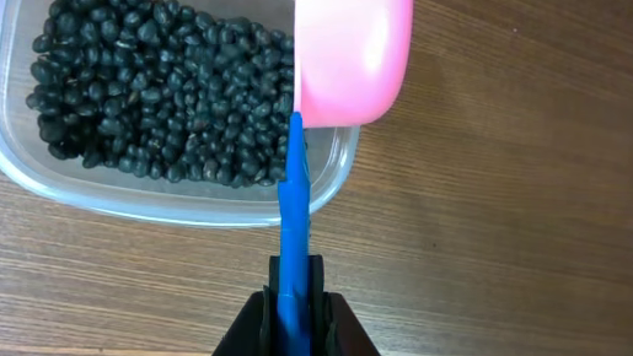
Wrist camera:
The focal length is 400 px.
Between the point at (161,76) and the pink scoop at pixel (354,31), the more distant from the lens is the point at (161,76).
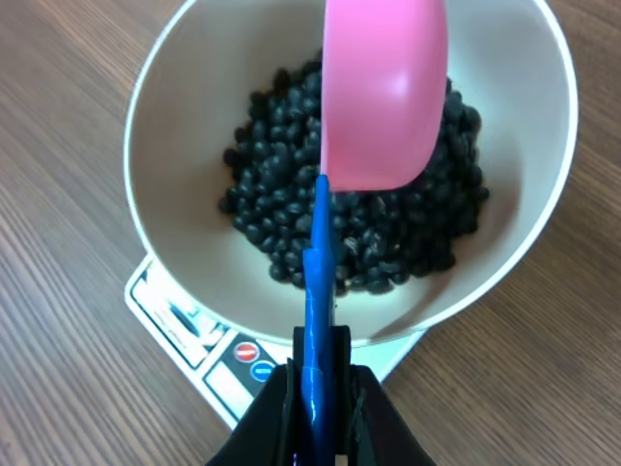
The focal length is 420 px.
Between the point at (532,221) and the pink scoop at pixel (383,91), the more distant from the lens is the point at (532,221).
